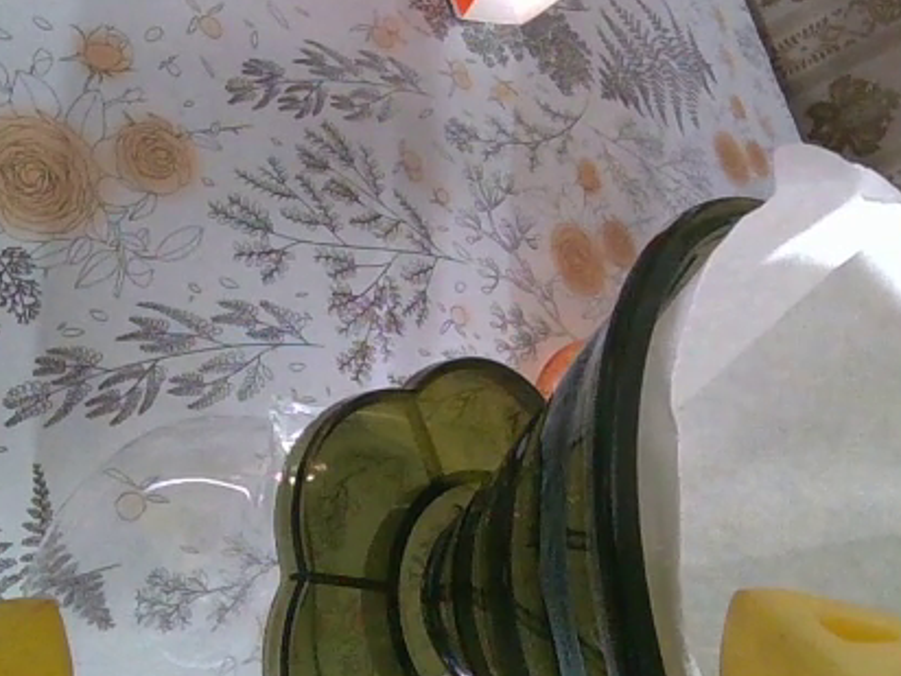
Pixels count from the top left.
What planar move lines the claw up with the filter @ (x=867, y=429), no forward motion in centimetres? Roughly is fine. Format: JSON Use signs: + is left and down.

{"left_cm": -7, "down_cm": 0}

Would you say the dripper @ (x=550, y=628) is left or right of the gripper? Format: JSON

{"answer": "right"}

How far forward must the end effector still travel before its fingertips draw level with the filter @ (x=867, y=429) in centimetres? Roughly is fine. Format: JSON

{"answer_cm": 4}

